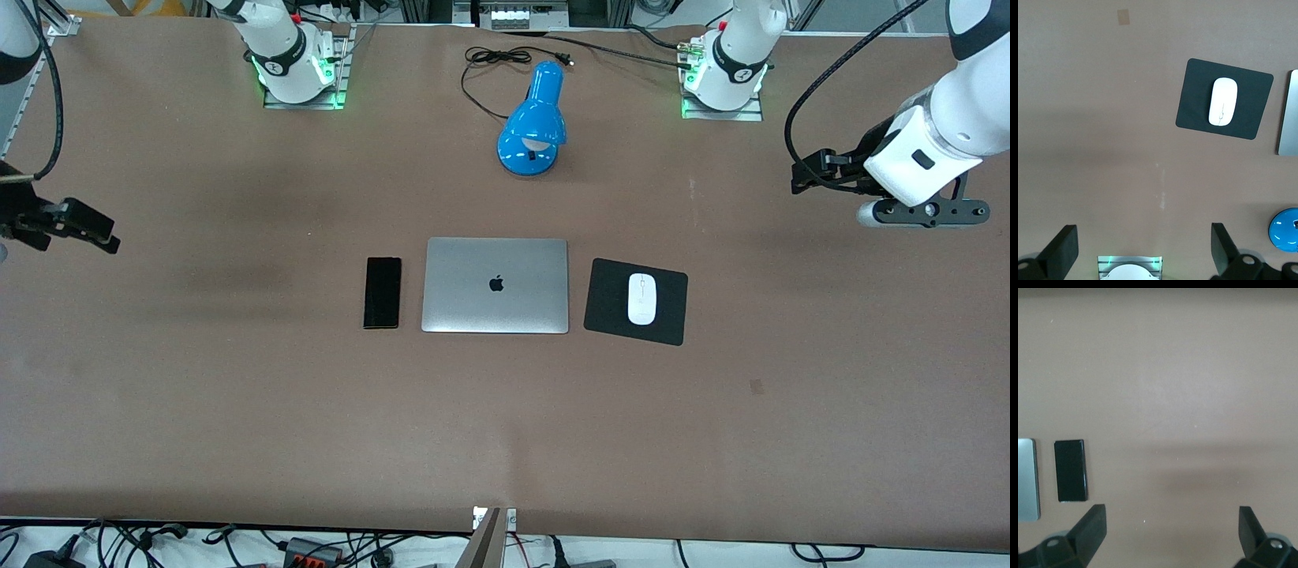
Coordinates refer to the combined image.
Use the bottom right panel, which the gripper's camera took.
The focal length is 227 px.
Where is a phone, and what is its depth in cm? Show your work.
Location: (1072, 470)
Opposite edges: (1069, 440), (1073, 501)
Span in pixels = √((1073 − 1069)² + (501 − 440)²) = 61 px
Real span ≈ 15.6 cm
Distance = focal length × real span ÷ span in pixels = 227 × 15.6 ÷ 61 = 58.1 cm
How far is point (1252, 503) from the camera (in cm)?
57.1
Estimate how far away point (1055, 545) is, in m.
0.104
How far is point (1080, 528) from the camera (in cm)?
11.9
